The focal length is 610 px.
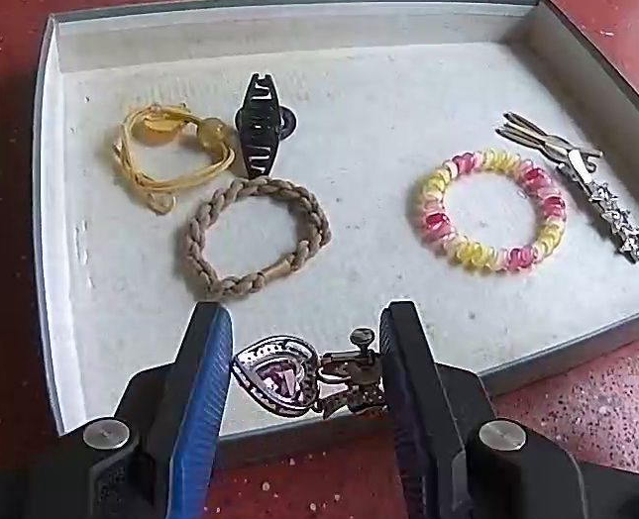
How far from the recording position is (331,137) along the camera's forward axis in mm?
277

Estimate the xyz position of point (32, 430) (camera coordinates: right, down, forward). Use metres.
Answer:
(-0.094, 0.060, 0.183)

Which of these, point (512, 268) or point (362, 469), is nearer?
point (362, 469)

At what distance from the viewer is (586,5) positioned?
16.33 inches

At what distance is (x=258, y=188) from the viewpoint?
248 mm

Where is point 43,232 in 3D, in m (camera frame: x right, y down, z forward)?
(-0.092, -0.007, 0.190)

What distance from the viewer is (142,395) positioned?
3.64 inches

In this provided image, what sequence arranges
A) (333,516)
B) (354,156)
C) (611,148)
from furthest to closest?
(611,148) → (354,156) → (333,516)

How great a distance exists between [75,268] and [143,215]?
36 millimetres

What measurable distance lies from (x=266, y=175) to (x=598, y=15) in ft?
1.060

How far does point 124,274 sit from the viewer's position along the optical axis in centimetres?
22.0

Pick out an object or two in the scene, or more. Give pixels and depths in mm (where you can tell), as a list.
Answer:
- yellow cord bracelet (157, 155)
- star hair clip (597, 194): 271 mm
- braided beige band (258, 239)
- pink-yellow bead bracelet (488, 211)
- grey tray (48, 199)

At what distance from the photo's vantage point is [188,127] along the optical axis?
265 millimetres

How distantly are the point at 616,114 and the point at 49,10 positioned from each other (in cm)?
33.3

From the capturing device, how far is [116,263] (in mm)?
222

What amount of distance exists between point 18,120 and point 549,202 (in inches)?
9.91

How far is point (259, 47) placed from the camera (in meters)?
0.304

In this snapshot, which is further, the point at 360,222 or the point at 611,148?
the point at 611,148
